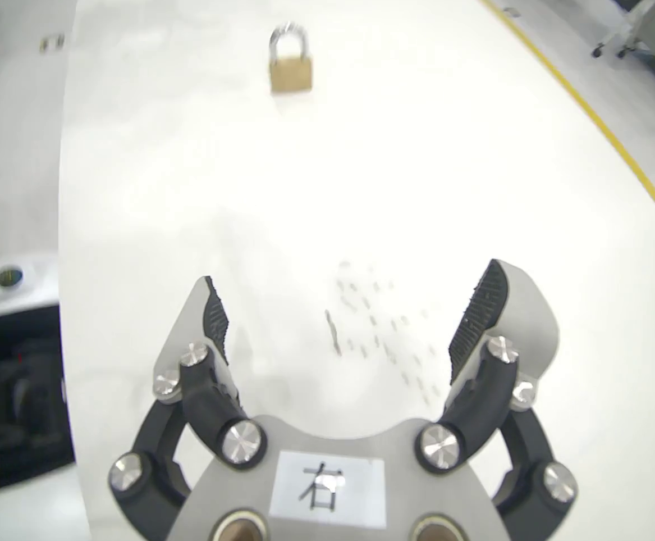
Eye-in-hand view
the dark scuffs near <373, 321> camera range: 0.20 meters
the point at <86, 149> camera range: 0.24 meters
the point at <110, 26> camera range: 0.31 meters
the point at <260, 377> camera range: 0.19 meters
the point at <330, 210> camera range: 0.23 meters
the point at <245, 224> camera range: 0.22 meters
